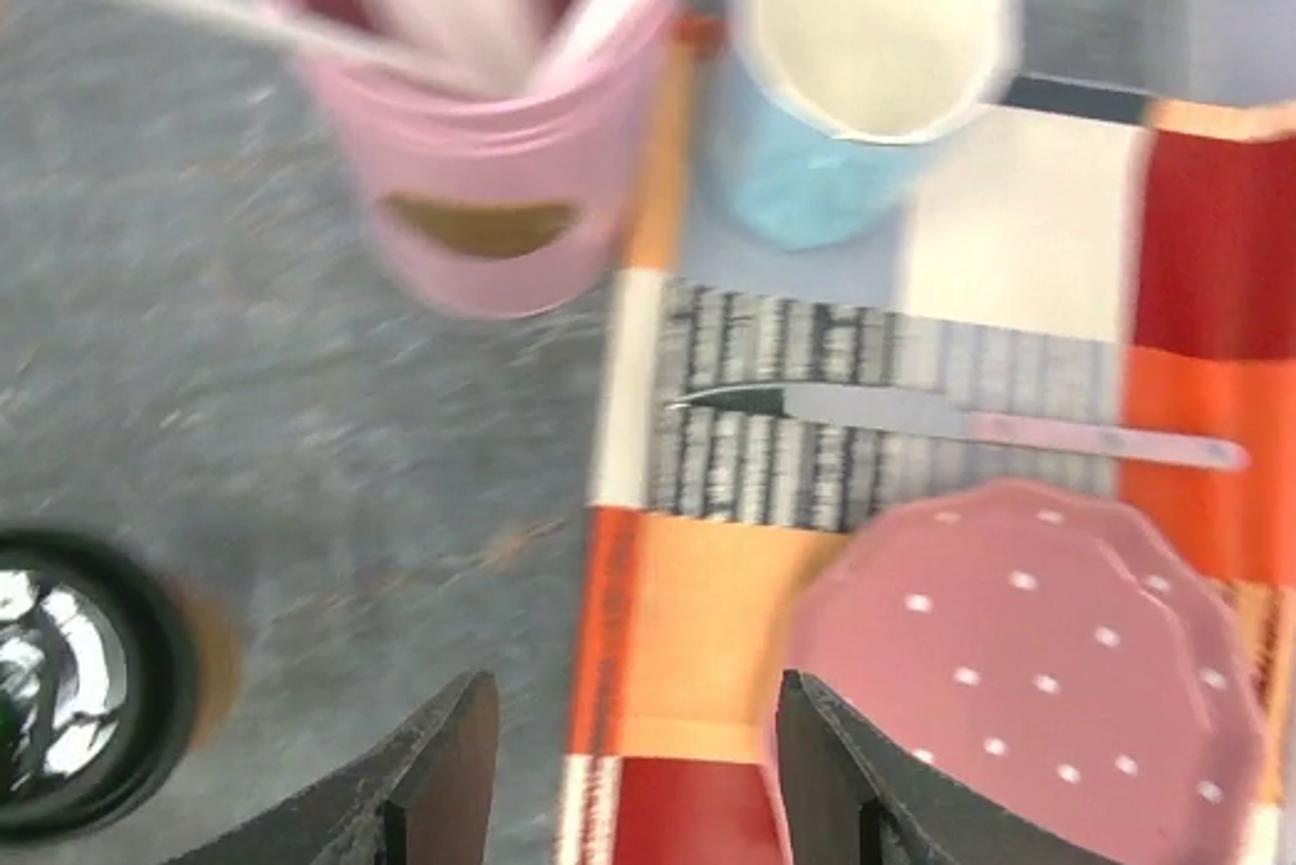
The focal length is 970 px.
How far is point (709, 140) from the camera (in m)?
0.36
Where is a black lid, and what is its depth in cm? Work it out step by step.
Pixel: (28, 660)
Edges: (29, 529), (29, 838)
Size in the image = 838 - 529 = 309 px
True size ≈ 8.3 cm
Distance from the camera = focal length · true size / size in the image = 970 · 8.3 / 309 = 26.1 cm
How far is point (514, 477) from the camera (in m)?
0.38
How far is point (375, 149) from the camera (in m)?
0.26
